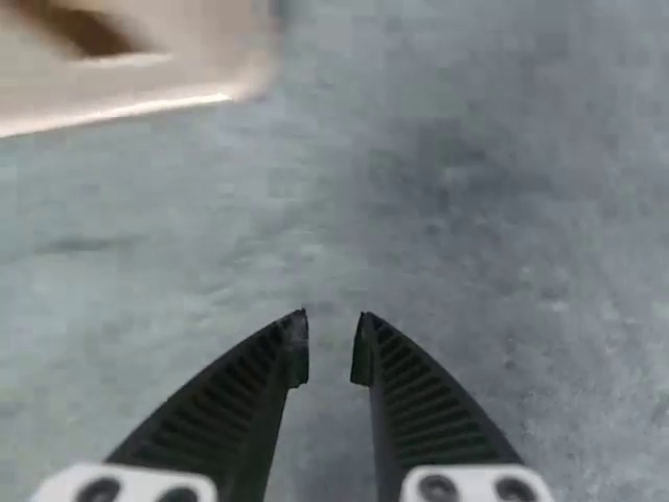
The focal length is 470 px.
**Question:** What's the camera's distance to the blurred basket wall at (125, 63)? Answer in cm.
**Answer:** 19.7 cm

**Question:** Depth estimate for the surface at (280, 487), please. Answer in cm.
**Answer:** 20.4 cm

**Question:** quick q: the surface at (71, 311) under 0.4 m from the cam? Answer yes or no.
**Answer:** Yes

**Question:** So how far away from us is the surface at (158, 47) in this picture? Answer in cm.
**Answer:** 19.6 cm

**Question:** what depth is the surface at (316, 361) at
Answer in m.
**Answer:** 0.200 m

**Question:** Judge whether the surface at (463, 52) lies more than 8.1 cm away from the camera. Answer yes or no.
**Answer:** Yes

